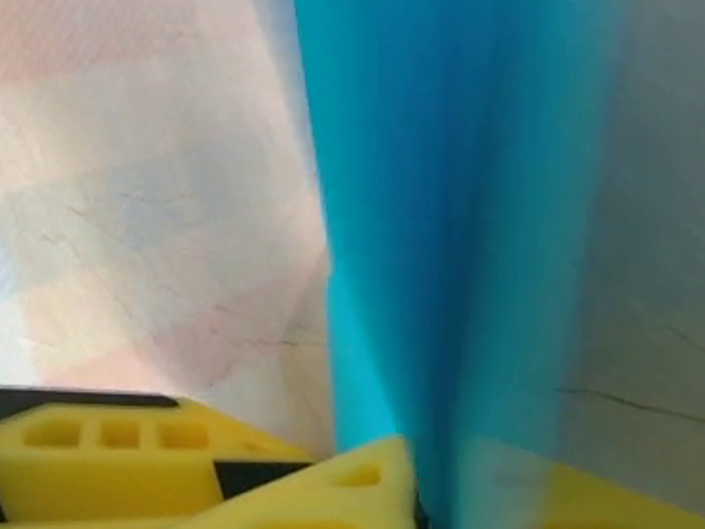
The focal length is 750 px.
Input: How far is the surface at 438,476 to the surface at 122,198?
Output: about 13 centimeters
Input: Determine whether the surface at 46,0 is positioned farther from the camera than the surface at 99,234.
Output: no
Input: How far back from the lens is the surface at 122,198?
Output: about 19 centimeters
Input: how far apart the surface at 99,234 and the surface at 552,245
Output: about 16 centimeters
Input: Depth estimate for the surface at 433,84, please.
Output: about 9 centimeters
